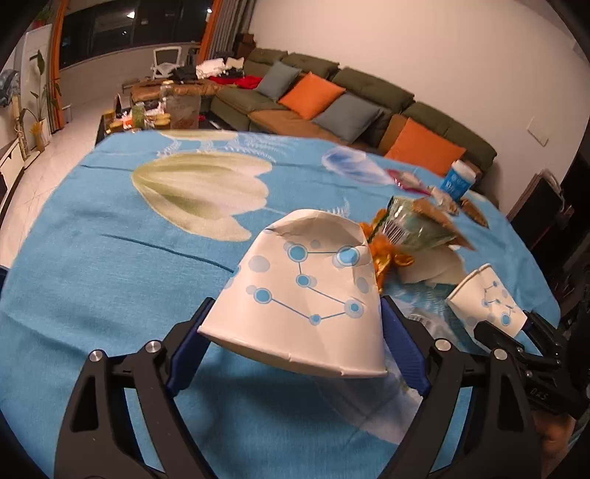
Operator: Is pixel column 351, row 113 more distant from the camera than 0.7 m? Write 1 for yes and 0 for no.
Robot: 1
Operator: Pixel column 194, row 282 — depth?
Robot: Relative to the camera, pixel column 194, row 282 sits at a depth of 0.13 m.
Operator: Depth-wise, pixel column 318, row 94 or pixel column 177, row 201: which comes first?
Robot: Between pixel column 318, row 94 and pixel column 177, row 201, the lens is nearest to pixel column 177, row 201.
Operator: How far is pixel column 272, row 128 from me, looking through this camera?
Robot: The picture puts pixel column 272, row 128 at a depth of 1.27 m.
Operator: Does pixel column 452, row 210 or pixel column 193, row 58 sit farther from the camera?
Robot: Checking pixel column 452, row 210 against pixel column 193, row 58, the farther from the camera turns out to be pixel column 193, row 58.
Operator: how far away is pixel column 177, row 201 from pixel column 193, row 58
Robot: The segment joining pixel column 193, row 58 and pixel column 177, row 201 has a length of 3.99 m.
